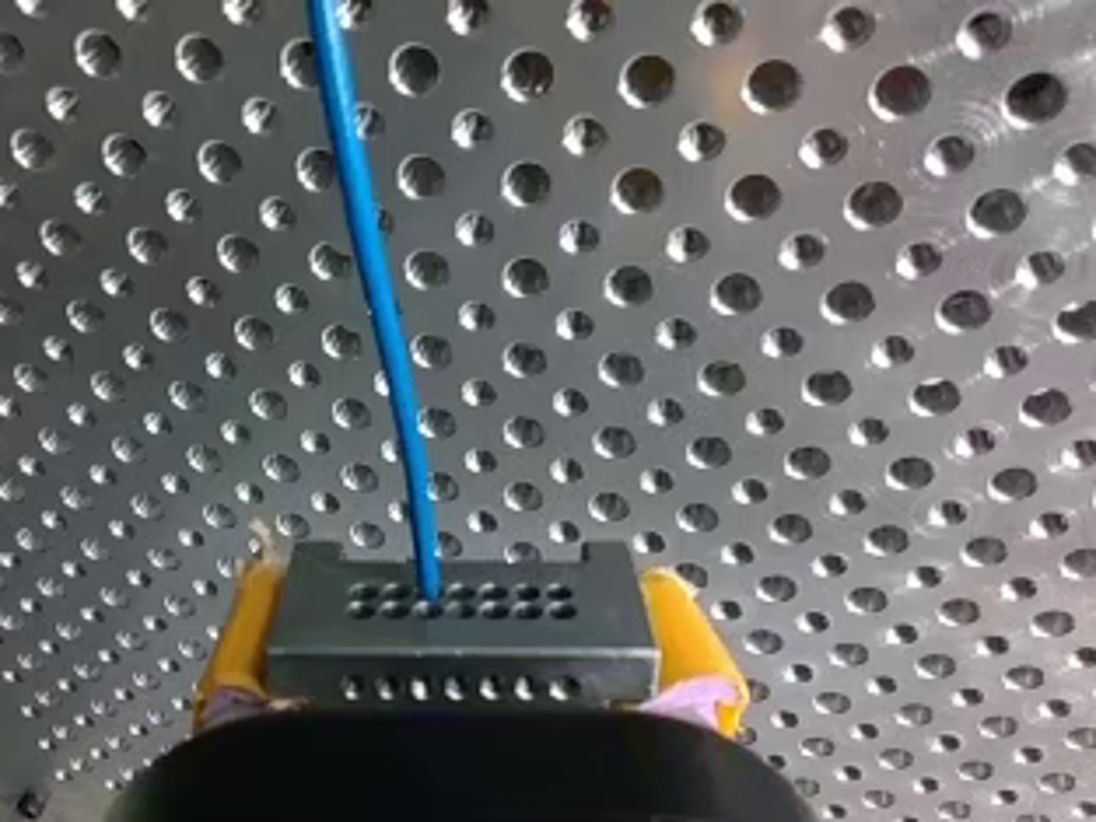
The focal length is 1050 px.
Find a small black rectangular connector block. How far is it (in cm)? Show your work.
Location: (530, 638)
Edge pixels: (274, 624), (649, 624)
Apparent size = 649 - 274 = 375 px
Real size: about 4.0 cm
Depth = focal length * real size / apparent size = 1050 * 4.0 / 375 = 11.2 cm
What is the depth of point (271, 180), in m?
0.206
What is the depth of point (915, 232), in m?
0.186
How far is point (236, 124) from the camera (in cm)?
20.0
